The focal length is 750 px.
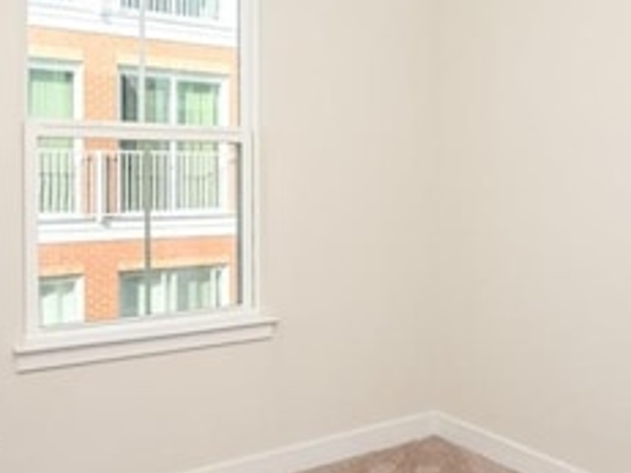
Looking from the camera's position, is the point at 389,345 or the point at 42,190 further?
the point at 389,345

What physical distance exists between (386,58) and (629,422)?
173cm

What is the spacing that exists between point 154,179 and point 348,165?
2.68 feet

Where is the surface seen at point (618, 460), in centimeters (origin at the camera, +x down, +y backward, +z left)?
(77, -263, -106)

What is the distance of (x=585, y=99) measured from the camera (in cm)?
267

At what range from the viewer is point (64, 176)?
102 inches

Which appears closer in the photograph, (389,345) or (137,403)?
(137,403)

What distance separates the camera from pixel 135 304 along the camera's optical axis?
278 cm

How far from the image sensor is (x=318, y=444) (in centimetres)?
311

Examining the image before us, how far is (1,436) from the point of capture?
248 cm

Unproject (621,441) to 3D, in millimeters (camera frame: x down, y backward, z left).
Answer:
(705, -2617, -1071)

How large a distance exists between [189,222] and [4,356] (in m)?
0.79

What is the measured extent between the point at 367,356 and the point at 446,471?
56cm

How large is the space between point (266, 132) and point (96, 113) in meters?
0.64

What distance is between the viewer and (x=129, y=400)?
2702 mm

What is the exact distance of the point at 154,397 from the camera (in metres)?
2.75

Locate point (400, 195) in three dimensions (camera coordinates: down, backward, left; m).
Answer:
(-0.19, -3.30, -0.38)

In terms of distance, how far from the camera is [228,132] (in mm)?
2893

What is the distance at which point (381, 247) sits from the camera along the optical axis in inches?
129

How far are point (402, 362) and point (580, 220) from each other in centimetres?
106
